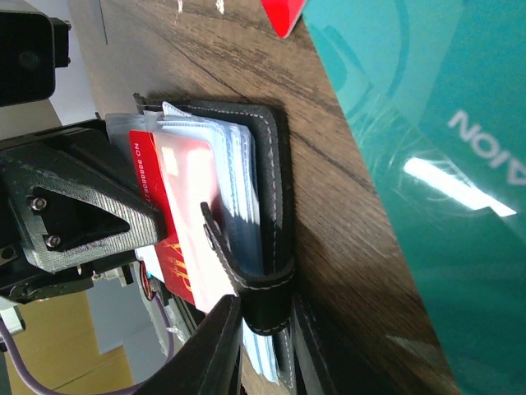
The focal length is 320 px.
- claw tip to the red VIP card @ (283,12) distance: 7.8 cm
